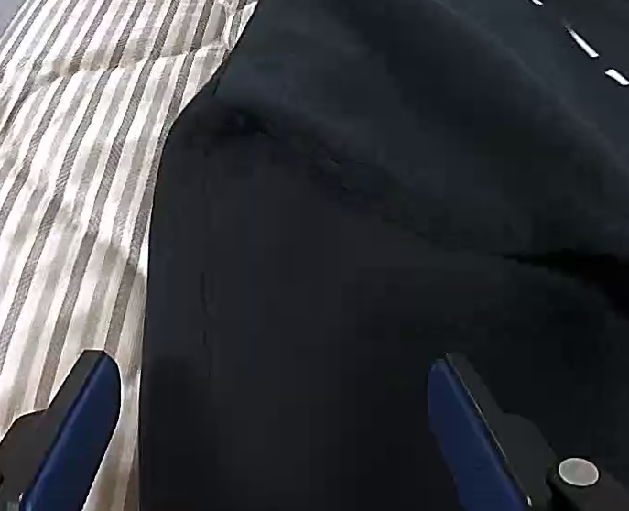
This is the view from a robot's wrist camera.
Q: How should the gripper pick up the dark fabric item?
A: Pinch a fold and lift gently.
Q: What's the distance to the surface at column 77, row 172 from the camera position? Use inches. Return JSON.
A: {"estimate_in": 7.2}
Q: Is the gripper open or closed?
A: The gripper is open, with its two jaws set well apart.
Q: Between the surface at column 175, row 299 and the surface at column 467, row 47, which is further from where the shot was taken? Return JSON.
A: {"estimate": "surface at column 467, row 47"}
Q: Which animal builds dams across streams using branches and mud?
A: The beaver
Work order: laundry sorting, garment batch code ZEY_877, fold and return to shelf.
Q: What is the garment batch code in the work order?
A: The garment batch code is ZEY_877.
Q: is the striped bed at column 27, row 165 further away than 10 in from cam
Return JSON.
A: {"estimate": false}
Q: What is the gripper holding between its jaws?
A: Nothing
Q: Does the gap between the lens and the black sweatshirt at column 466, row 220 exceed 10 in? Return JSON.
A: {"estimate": false}
